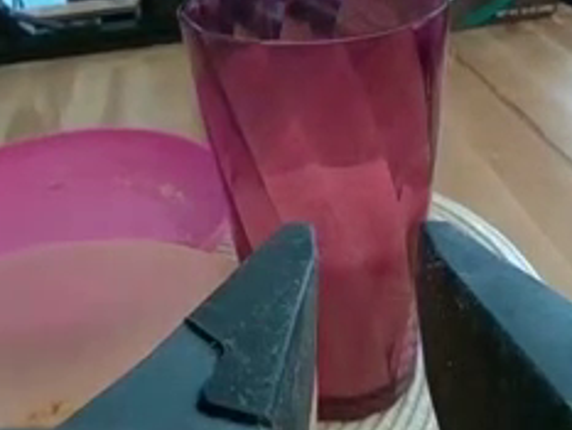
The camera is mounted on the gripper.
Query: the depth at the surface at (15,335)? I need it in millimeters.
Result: approximately 306 mm
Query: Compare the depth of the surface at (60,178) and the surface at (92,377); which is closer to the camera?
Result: the surface at (92,377)
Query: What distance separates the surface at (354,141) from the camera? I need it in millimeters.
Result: approximately 239 mm
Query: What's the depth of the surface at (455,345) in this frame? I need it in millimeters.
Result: approximately 90 mm
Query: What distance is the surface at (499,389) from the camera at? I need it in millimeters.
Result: approximately 78 mm
